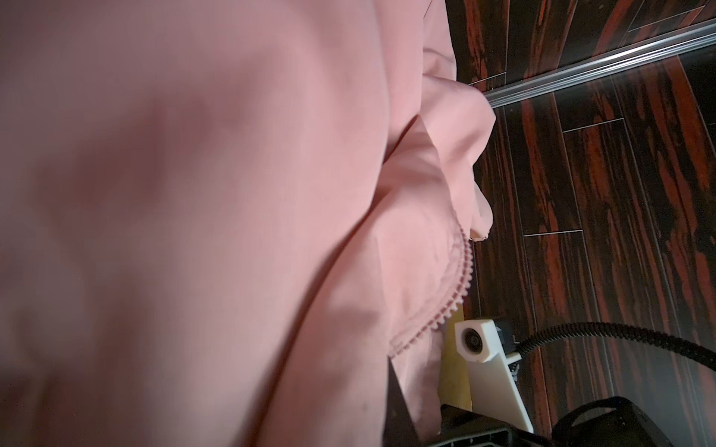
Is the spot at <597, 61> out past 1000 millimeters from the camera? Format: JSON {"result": false}
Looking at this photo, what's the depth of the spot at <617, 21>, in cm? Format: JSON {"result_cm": 49.4}
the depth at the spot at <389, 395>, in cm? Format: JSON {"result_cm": 6.4}
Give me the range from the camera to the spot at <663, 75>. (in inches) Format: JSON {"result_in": 21.2}
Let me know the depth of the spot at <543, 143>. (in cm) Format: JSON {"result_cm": 61.3}
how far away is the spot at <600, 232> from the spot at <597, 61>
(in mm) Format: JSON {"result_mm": 369}
